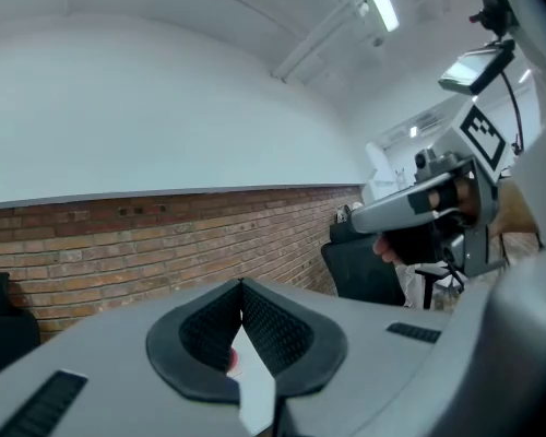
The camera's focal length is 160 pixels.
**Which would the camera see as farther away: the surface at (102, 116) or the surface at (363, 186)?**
the surface at (363, 186)

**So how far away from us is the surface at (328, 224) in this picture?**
about 6 ft

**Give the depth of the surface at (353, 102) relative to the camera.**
about 8 ft

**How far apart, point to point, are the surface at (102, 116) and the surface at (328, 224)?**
about 6 ft

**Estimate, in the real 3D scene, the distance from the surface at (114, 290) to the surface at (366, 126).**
about 12 ft

